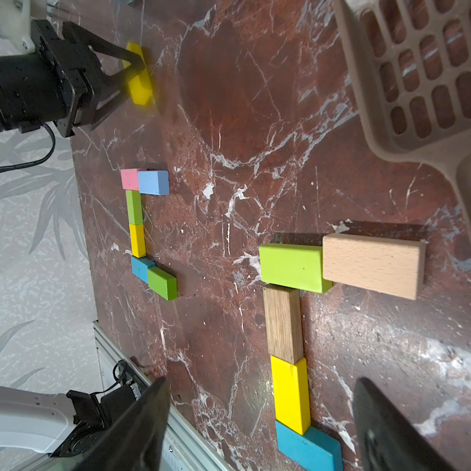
the end yellow block at column 288, row 375 z-depth: 9 in.
